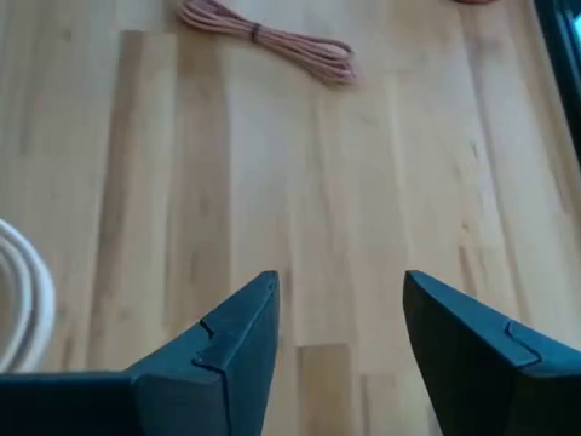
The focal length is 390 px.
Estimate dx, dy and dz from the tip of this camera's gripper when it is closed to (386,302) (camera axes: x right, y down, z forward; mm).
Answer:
(56, 44, 180)

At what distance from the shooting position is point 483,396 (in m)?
0.066

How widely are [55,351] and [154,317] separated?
61mm

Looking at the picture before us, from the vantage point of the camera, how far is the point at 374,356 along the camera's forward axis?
27.5cm

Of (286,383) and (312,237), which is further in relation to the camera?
(312,237)

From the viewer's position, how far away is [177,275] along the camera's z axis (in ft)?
0.895

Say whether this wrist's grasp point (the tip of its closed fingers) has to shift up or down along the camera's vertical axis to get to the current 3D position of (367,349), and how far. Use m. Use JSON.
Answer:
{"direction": "down", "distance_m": 0.074}

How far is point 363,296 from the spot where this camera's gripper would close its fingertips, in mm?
187

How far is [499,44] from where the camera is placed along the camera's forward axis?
0.385m

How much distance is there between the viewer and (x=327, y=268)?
290 mm

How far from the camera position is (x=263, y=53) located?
33.7 centimetres

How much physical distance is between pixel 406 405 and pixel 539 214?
201mm

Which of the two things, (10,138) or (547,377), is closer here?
(547,377)

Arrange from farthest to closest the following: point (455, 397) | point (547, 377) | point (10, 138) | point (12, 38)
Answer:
1. point (12, 38)
2. point (10, 138)
3. point (455, 397)
4. point (547, 377)

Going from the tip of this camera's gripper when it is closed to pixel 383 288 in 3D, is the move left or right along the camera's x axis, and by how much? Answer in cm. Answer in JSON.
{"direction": "right", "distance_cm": 5.4}

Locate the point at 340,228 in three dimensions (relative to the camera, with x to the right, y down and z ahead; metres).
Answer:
(0.039, 0.008, 0.300)

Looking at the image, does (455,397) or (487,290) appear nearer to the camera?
(455,397)

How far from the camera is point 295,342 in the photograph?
10.66 inches

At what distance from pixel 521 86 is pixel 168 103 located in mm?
329

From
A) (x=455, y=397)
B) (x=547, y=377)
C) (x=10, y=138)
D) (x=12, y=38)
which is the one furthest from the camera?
(x=12, y=38)

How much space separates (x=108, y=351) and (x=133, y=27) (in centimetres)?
25.2

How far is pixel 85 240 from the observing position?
271 mm

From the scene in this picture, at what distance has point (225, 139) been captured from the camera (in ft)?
1.011

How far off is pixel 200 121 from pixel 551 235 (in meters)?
0.310

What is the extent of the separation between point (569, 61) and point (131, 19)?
0.413 meters

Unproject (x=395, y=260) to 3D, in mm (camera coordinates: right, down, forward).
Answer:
(81, 33, 299)

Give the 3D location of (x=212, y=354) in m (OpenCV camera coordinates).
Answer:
(-0.012, 0.022, 0.063)
